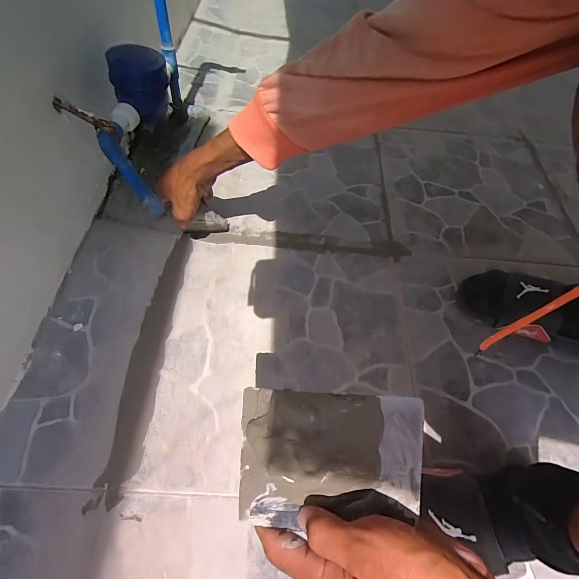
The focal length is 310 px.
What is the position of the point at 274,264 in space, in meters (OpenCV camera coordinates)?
(-0.027, -0.044, 0.561)

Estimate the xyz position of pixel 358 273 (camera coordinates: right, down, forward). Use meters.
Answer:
(0.126, -0.029, 0.566)

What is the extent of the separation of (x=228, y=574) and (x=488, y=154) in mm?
958

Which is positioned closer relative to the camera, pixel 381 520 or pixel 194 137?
pixel 381 520

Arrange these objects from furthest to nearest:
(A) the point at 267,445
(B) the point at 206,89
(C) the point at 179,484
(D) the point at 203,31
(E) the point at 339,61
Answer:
(D) the point at 203,31
(B) the point at 206,89
(C) the point at 179,484
(E) the point at 339,61
(A) the point at 267,445

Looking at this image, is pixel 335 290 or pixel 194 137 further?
pixel 194 137

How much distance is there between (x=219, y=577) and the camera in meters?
0.35

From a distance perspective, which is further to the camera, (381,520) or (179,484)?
(179,484)

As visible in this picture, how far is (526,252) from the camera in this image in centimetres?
61.2

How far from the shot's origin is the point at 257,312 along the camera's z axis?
20.22 inches

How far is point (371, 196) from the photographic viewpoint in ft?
2.19

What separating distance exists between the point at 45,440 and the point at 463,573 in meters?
0.45

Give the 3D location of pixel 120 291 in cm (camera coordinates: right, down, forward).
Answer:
(-26.9, 0.4, 49.7)

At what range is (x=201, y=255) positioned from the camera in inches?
21.84

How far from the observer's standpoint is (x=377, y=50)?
0.829 ft

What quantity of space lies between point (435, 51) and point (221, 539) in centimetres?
52.1

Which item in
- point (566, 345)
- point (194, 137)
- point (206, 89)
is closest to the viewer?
point (566, 345)

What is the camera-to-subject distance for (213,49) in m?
0.84

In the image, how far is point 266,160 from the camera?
36.9 cm

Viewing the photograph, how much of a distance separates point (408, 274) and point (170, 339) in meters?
0.42

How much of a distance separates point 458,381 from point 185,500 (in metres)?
0.41

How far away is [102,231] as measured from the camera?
0.53 meters

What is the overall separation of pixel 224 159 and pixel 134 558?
18.57 inches
